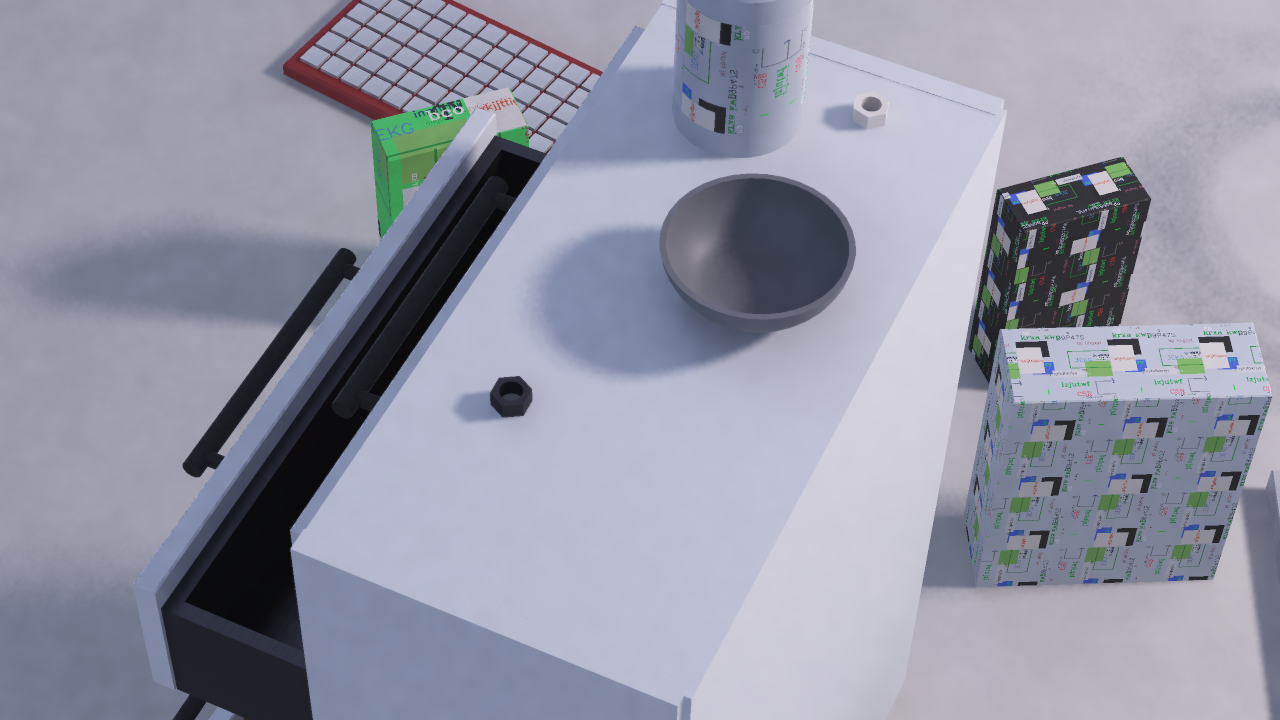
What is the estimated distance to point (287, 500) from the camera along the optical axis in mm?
1338

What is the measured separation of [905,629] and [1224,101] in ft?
2.026

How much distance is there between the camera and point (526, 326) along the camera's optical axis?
1.206m

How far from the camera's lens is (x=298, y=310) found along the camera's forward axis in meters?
1.405

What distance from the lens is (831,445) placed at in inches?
46.26

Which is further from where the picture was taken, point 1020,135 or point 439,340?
point 1020,135

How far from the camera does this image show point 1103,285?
179.2 cm

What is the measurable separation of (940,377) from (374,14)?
31.08 inches

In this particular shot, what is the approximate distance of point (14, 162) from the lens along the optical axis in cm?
195.8

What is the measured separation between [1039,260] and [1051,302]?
5.0 cm

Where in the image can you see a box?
(1059, 254)

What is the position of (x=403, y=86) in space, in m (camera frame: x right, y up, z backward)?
(-0.176, 0.203, -1.993)

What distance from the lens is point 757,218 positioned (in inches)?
48.63

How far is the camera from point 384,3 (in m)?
2.051

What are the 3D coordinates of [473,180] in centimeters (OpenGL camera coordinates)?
(-8.9, 9.6, -143.8)

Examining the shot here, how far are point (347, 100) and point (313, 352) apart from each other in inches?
26.92

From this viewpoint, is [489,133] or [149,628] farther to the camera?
[489,133]

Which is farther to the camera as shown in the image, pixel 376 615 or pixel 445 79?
pixel 445 79
